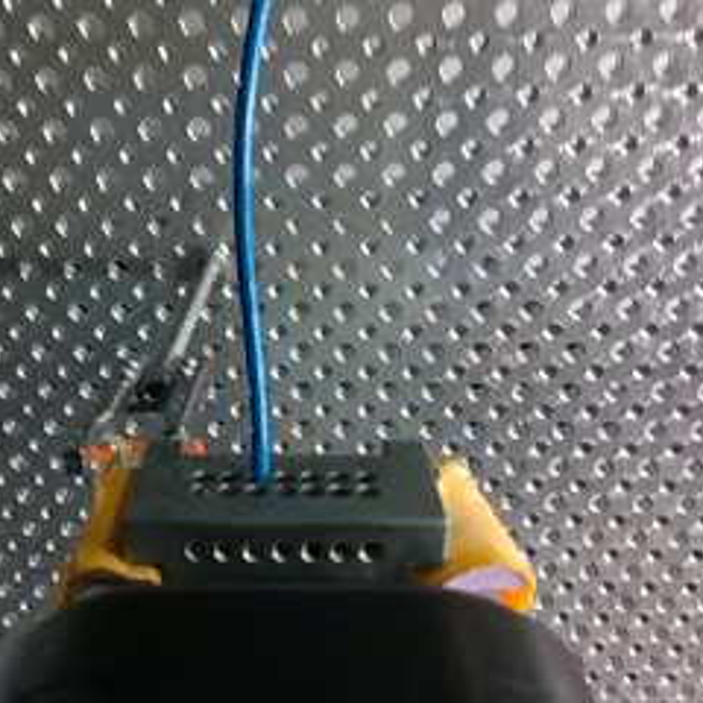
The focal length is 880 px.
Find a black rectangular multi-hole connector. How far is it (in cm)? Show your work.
Position in the image: (341, 525)
Edges: (127, 512), (440, 512)
Apparent size = 440 - 127 = 313 px
True size ≈ 4.0 cm
Depth = focal length * true size / apparent size = 880 * 4.0 / 313 = 11.2 cm
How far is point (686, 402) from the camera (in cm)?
39.5
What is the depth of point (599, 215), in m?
0.36
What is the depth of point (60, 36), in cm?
34.8
